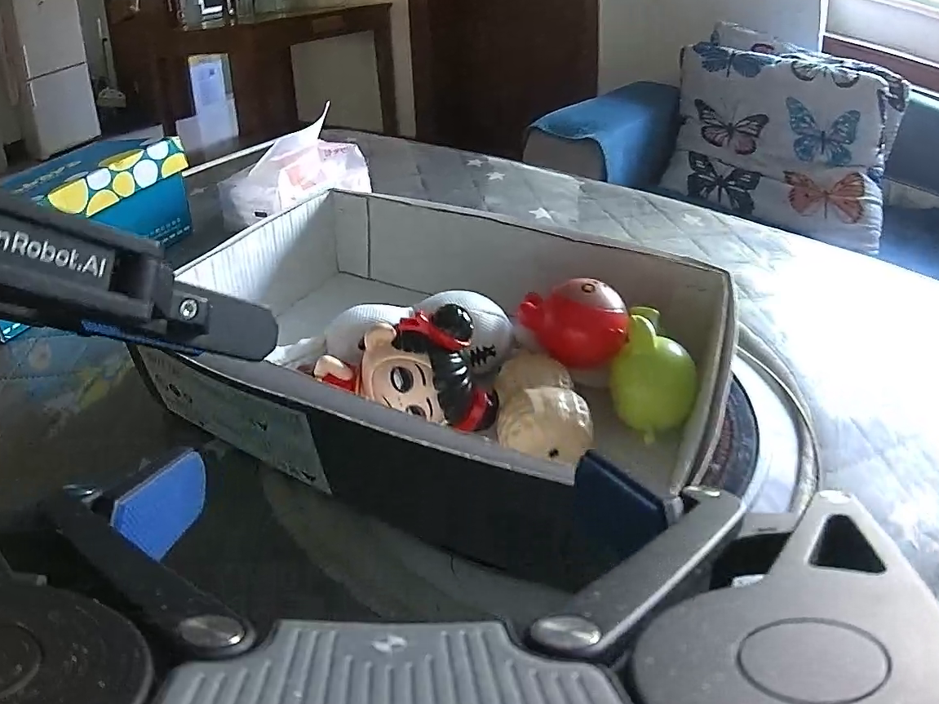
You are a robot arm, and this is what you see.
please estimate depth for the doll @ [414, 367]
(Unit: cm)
roughly 26.6 centimetres
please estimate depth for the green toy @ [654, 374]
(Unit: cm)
roughly 27.5 centimetres
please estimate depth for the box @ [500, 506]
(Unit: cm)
roughly 20.9 centimetres
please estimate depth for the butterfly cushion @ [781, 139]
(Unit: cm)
roughly 125.7 centimetres
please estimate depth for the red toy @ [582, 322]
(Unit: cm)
roughly 29.9 centimetres
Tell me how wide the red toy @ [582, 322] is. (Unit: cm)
roughly 4.7 centimetres
